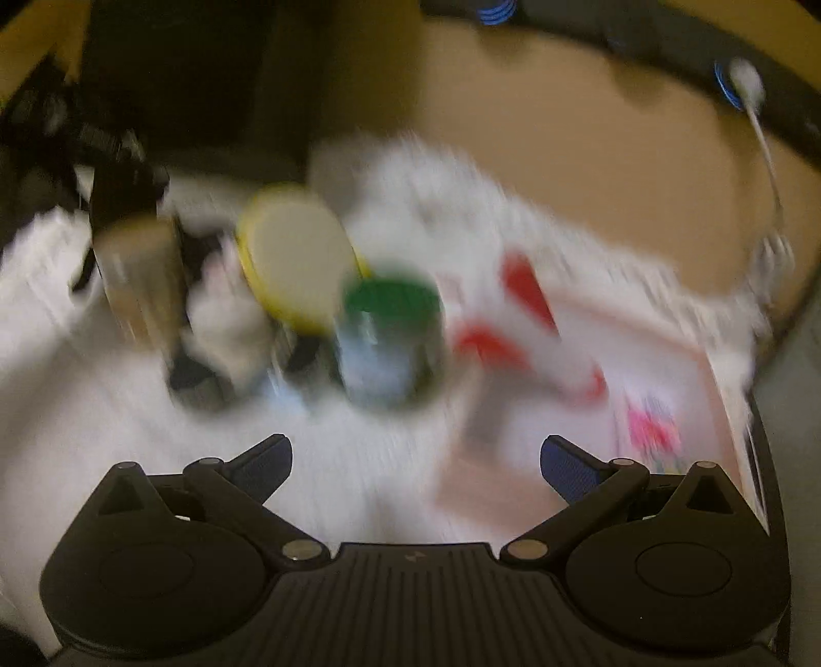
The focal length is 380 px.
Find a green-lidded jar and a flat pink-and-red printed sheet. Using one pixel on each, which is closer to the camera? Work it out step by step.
Green-lidded jar: pixel (392, 338), depth ≈ 22.0 cm
Flat pink-and-red printed sheet: pixel (654, 432), depth ≈ 25.9 cm
Comparison: 22.0 < 25.9
Answer: green-lidded jar
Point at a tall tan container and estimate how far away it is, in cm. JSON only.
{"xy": [140, 277], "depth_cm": 23.6}
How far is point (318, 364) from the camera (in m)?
0.26
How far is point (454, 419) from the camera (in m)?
0.25
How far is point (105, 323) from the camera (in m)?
0.26
